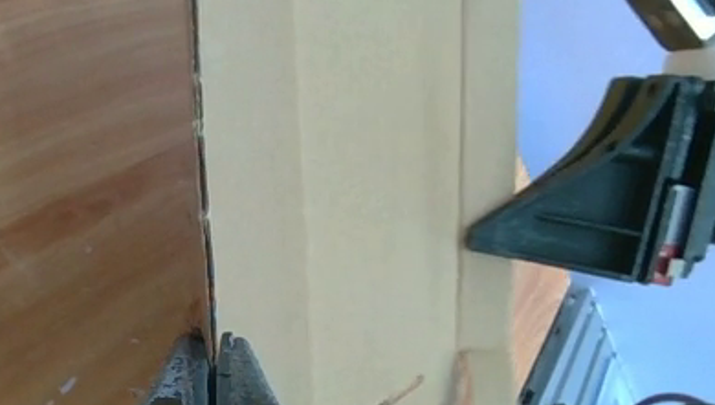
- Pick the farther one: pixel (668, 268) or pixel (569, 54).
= pixel (569, 54)
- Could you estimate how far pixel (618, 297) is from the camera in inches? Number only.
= 33.7
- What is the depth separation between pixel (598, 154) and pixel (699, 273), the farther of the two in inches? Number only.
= 16.1
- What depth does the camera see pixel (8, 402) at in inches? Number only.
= 9.6
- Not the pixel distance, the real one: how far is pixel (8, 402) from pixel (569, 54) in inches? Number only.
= 26.2
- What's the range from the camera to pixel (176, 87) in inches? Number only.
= 14.7
